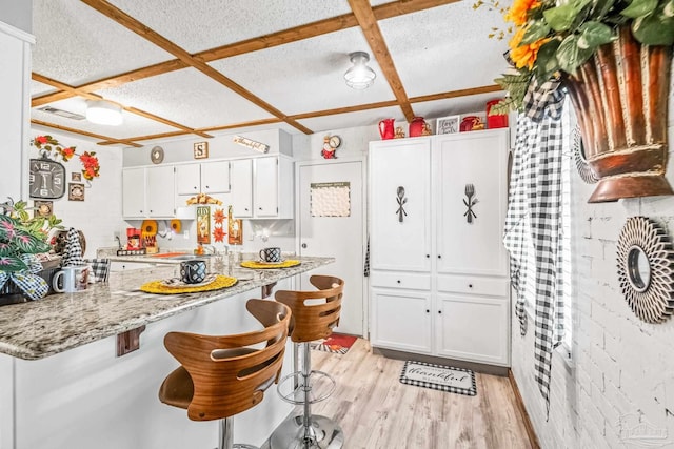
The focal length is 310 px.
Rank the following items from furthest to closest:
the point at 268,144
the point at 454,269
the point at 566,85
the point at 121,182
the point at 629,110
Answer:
the point at 121,182 > the point at 268,144 > the point at 454,269 > the point at 566,85 > the point at 629,110

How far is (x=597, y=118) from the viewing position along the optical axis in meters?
0.79

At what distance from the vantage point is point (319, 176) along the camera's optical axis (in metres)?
3.84

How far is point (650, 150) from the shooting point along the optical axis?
0.70 meters

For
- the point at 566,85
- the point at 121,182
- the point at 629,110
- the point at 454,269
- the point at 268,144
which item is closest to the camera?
the point at 629,110

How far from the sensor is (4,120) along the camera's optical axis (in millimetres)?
1318

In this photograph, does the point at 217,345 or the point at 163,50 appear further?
the point at 163,50

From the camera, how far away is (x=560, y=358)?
139cm

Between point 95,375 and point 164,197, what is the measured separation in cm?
366

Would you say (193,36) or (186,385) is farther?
(193,36)

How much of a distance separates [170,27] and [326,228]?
2.51 m

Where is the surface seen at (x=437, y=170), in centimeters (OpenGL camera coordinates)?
(94, 50, -293)

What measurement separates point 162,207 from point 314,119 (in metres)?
2.49

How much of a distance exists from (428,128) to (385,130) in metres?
0.41

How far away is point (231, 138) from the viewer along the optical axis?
13.0 feet

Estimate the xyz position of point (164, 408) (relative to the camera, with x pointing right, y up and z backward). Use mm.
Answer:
(-705, -755, -1283)

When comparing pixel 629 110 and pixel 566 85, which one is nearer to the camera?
pixel 629 110

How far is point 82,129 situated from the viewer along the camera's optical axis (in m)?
3.66

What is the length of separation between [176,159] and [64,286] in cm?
350

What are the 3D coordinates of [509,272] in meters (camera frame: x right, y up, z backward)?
(1.47, -0.41, -2.68)

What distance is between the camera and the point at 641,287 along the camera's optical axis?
0.79 metres

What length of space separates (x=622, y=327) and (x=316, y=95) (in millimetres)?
2502

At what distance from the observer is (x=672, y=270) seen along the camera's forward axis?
68 cm
